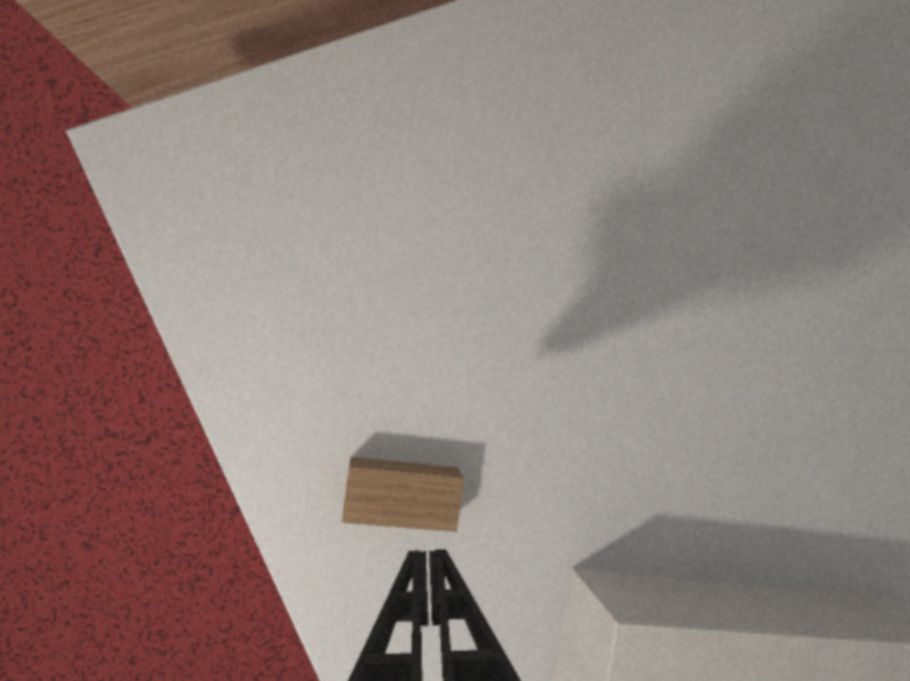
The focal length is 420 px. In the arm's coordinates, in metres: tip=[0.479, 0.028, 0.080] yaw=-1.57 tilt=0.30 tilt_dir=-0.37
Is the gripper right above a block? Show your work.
Block: at (402, 494)
Spot straight below the gripper: (411, 488)
Offset right in the picture ≈ -0.004 m
Offset up in the picture ≈ -0.003 m
Picture right, in the arm's axes = (cos(yaw), sin(yaw)) = (cos(-1.57), sin(-1.57)) = (0.001, -1.000)
Picture up, in the arm's axes = (-sin(yaw), cos(yaw)) = (1.000, 0.001)
Move = offset right × picture right + offset up × picture up = -0.004 × (0.001, -1.000) + (-0.003) × (1.000, 0.001) = (-0.003, 0.004) m
New position = tip + move = (0.479, 0.028) + (-0.003, 0.004) = (0.476, 0.032) m
Length of the move = √((-0.003)² + 0.004²) = 0.005 m
Lined up (within 0.02 m)? 0.005 < 0.02, so yes
